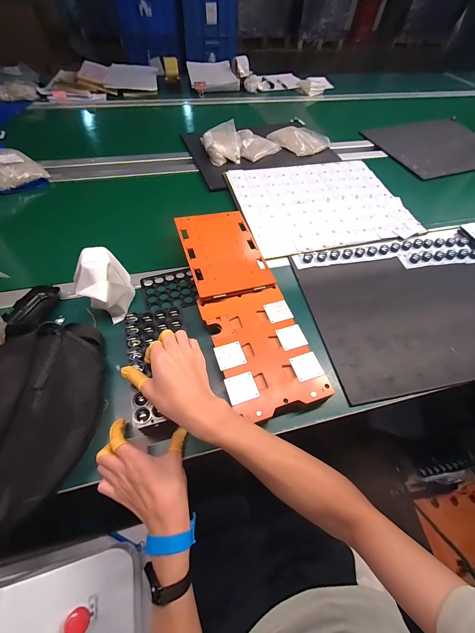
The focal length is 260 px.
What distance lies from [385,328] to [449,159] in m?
0.86

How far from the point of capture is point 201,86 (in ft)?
3.71

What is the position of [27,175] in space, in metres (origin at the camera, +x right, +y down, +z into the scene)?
(-0.575, -0.387, 0.722)

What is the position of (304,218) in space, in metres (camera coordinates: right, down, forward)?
(0.182, -0.267, 0.719)

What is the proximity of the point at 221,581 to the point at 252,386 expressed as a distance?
33.6 centimetres

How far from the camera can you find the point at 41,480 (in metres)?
0.36

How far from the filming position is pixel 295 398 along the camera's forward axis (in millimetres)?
423

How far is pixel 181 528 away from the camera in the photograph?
33.0 centimetres

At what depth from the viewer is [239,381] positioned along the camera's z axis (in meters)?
0.43

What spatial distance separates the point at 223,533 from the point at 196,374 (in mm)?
359

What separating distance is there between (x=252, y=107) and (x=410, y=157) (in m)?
0.73

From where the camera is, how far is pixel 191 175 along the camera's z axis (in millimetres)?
794

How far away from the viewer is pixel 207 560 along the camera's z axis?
18.04 inches

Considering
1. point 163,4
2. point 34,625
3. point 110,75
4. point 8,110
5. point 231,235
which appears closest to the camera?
point 34,625

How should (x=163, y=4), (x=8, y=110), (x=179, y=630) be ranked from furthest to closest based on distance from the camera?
1. (x=163, y=4)
2. (x=8, y=110)
3. (x=179, y=630)

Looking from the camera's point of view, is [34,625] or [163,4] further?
[163,4]

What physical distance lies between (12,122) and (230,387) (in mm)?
1331

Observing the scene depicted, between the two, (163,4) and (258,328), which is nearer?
(258,328)

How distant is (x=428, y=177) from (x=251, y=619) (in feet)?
4.13

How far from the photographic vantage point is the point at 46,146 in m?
1.18

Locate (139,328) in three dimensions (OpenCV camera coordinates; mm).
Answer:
(-166, 20, 449)

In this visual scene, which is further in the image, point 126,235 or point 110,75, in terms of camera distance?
point 110,75

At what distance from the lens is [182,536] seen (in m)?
0.33
